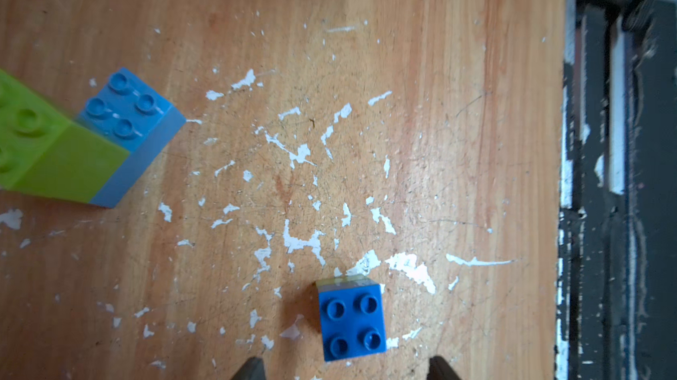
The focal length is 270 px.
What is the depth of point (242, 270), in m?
0.162
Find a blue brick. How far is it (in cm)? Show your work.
Location: (351, 320)
Opposite edges: (320, 320), (383, 313)
Span in the image = sqrt((383 - 320)^2 + (320 - 313)^2) = 63 px
True span ≈ 3.1 cm
Distance = focal length * true span / span in the image = 270 * 3.1 / 63 = 13.3 cm
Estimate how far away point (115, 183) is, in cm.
14.3
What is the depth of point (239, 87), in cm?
17.0
